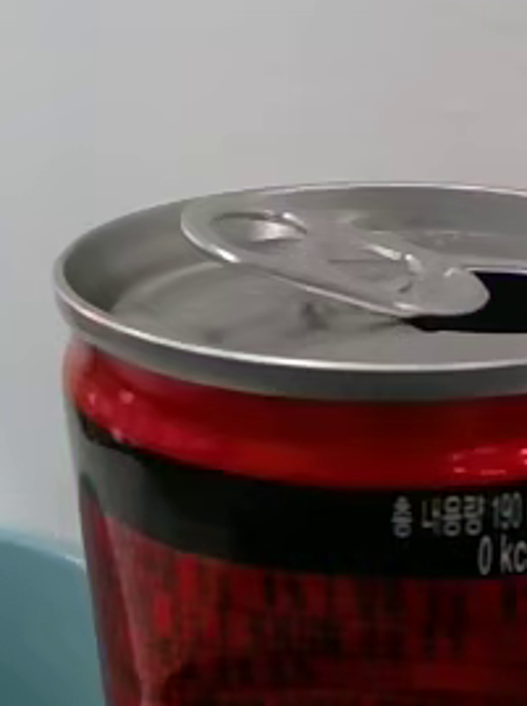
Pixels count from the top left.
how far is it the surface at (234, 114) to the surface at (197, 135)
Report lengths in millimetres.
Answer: 11 mm
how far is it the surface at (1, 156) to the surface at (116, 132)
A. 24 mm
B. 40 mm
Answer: B.
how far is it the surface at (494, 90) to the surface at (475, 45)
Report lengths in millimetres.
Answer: 9 mm
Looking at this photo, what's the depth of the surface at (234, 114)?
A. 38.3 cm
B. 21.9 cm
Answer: B.
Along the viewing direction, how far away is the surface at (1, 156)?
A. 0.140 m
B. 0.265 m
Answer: B.
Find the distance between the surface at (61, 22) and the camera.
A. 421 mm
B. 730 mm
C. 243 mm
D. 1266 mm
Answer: C.
